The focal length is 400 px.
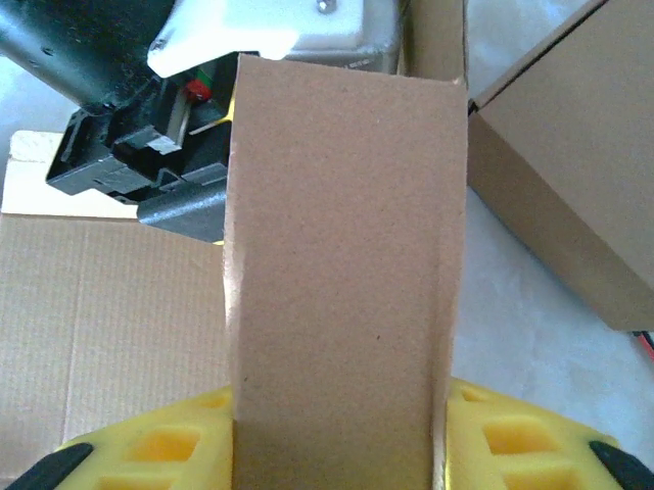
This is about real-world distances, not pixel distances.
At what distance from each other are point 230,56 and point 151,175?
0.05 meters

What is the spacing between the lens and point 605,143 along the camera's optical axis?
202 millimetres

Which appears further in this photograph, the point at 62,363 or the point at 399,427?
the point at 62,363

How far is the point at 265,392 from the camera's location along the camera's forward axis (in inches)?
2.90

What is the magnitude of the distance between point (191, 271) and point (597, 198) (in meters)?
0.22

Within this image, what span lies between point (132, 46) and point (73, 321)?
16.3 cm

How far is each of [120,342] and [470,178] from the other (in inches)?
8.85

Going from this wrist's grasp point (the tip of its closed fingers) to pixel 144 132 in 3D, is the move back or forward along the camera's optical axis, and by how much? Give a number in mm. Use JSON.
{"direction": "forward", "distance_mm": 31}

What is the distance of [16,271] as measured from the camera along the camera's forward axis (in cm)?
22.2

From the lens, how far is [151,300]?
0.23 meters

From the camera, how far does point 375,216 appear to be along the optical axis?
0.255ft

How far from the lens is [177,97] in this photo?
13.1cm

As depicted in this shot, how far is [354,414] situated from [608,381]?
0.24 metres

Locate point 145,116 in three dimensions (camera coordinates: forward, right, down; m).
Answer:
(0.125, -0.057, -0.042)

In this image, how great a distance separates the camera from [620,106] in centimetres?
20.7

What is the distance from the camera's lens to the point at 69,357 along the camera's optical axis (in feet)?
0.71

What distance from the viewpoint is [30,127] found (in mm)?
234

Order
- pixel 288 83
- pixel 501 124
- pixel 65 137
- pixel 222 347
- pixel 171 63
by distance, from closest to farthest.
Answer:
pixel 288 83
pixel 171 63
pixel 65 137
pixel 501 124
pixel 222 347

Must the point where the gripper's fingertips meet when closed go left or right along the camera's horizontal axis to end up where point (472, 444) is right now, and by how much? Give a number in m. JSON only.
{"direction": "right", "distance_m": 0.023}

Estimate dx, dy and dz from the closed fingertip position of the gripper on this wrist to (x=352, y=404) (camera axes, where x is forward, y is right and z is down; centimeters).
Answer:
(-1.8, 0.4, -0.6)

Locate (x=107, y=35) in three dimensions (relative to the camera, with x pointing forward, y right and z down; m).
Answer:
(0.119, -0.065, -0.064)

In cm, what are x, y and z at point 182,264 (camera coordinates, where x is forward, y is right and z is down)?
(23.0, -8.3, 0.9)

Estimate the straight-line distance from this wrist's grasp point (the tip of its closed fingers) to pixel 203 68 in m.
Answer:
0.11

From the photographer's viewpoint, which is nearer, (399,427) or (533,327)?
(399,427)

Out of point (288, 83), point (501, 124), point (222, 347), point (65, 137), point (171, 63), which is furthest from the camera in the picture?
point (222, 347)

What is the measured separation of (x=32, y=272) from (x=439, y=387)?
0.778ft

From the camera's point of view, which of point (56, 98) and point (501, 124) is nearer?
point (501, 124)
